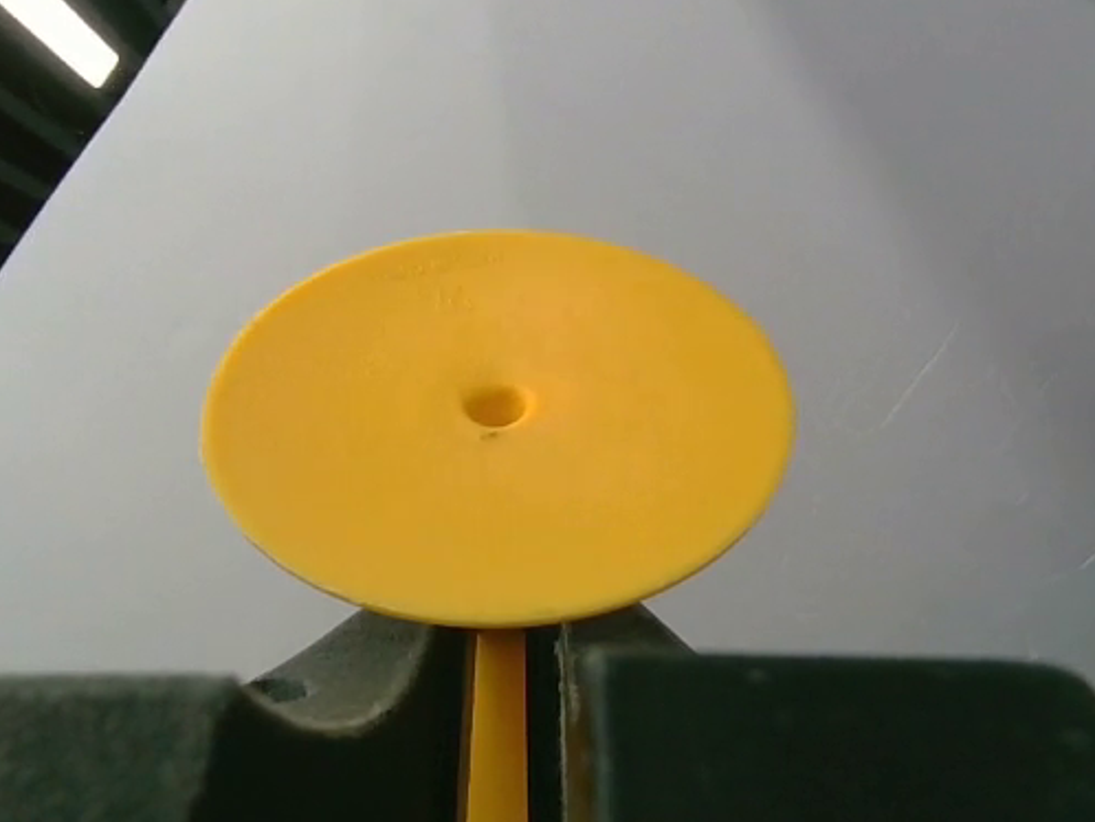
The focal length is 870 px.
**Could a parallel gripper set to 6 cm close around the disc?**
No

**Depth reading at the disc (centimeters)?**
I'd say 10.8 cm.

